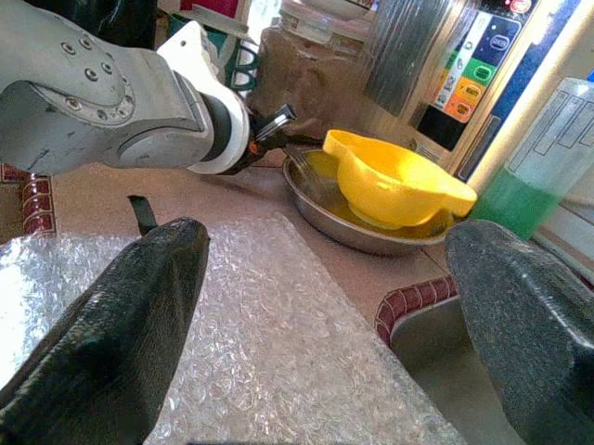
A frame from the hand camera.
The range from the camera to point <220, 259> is 0.23 metres.
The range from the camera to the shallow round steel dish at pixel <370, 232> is 0.27 metres.
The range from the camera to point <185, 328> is 0.08 metres.
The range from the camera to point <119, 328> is 0.06 metres.
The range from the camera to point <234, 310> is 0.20 metres.
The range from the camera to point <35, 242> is 0.20 metres.
